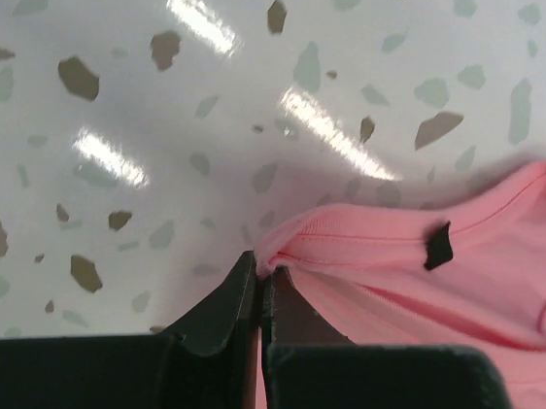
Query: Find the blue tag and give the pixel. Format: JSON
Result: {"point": null}
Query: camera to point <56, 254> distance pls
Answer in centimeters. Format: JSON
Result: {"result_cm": 18.4}
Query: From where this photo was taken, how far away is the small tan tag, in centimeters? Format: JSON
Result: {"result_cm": null}
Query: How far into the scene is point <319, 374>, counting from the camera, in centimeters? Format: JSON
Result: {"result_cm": 3.2}
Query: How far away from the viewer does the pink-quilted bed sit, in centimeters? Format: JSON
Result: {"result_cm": null}
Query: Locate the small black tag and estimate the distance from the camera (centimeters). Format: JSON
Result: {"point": [438, 246], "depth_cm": 18.7}
